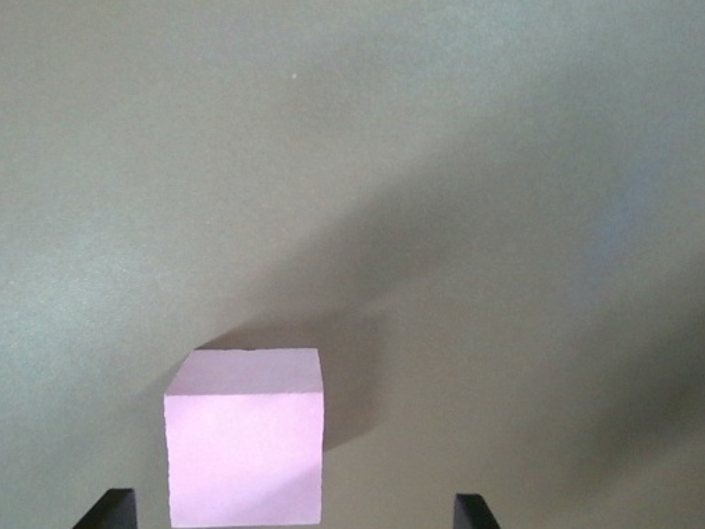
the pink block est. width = 0.063 meters
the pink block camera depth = 0.216 meters
